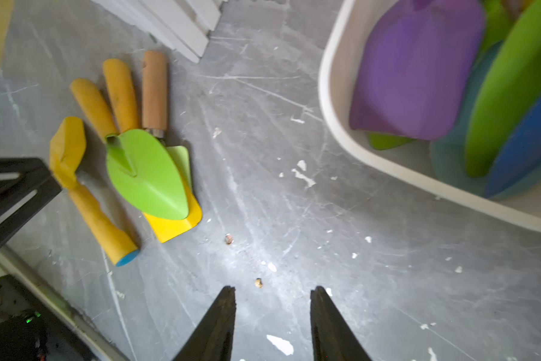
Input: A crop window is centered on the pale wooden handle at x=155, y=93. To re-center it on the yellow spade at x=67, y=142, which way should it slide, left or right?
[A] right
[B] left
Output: [B] left
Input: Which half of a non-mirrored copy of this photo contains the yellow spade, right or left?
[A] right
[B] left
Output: [B] left
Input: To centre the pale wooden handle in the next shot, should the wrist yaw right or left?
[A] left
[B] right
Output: [A] left
